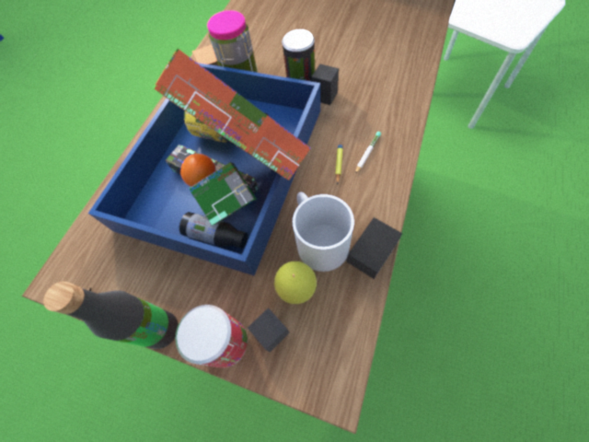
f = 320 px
sensor-to-box at (x=230, y=114) distance - 47 cm
camera range to the can at (x=211, y=337) - 41 cm
the can at (x=211, y=337) distance from point (x=330, y=6) - 91 cm
front-most of point (x=154, y=63), the bottle at (x=114, y=315) - the bottle at (x=114, y=315)
camera range to point (x=114, y=207) - 60 cm
front-most of point (x=248, y=431), point (x=102, y=141) - point (x=248, y=431)
